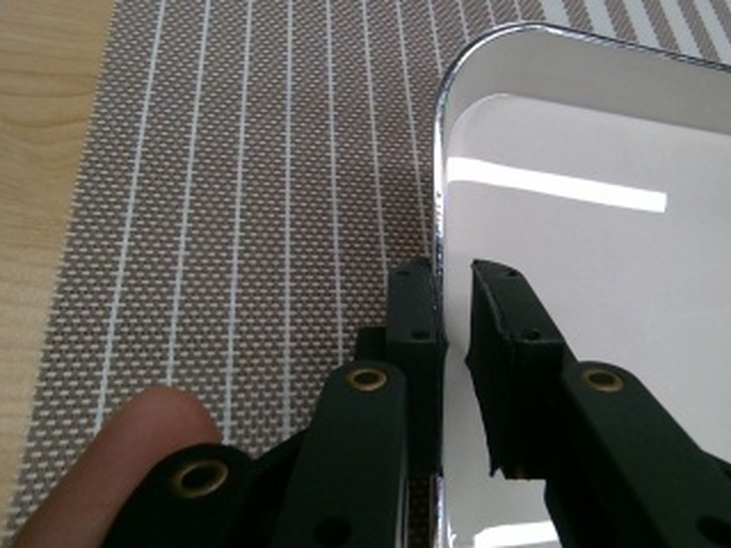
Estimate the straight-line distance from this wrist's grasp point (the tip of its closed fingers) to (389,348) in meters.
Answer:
0.038

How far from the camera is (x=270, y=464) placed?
0.216 feet

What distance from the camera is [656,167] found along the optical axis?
0.144 metres

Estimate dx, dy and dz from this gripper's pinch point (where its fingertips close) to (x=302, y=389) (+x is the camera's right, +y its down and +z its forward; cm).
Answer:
(-3.4, 2.0, 0.6)

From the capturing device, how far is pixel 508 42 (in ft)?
0.375

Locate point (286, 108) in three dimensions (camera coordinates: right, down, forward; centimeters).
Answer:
(-2.3, -4.9, 15.0)

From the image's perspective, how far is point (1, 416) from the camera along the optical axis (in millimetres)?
106

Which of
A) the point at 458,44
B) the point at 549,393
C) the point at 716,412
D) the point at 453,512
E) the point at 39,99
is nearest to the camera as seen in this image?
the point at 549,393

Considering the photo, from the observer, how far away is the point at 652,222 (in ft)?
0.439

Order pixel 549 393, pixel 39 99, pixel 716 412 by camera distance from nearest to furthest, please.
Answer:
1. pixel 549 393
2. pixel 716 412
3. pixel 39 99

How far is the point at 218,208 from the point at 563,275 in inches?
3.52

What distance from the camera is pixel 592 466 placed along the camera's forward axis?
0.057 meters

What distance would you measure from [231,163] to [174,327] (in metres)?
0.048

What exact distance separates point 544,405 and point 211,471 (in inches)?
1.84

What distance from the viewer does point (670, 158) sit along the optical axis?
0.147m

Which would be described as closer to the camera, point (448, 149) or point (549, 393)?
point (549, 393)

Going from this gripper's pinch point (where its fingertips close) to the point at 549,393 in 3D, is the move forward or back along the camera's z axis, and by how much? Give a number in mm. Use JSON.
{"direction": "back", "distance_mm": 41}

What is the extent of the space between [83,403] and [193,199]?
0.177 feet

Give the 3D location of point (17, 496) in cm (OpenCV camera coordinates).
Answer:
(-6.7, 4.3, 10.1)

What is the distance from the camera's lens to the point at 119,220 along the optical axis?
0.415 ft

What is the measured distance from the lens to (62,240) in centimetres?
12.2

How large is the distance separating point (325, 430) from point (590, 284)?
0.086m

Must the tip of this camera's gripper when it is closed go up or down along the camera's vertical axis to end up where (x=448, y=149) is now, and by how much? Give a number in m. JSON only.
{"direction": "up", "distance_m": 0.039}

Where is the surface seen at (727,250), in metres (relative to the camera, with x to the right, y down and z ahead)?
(0.106, -0.007, 0.136)

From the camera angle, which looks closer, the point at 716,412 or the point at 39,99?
the point at 716,412

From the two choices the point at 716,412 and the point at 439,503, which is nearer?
the point at 439,503
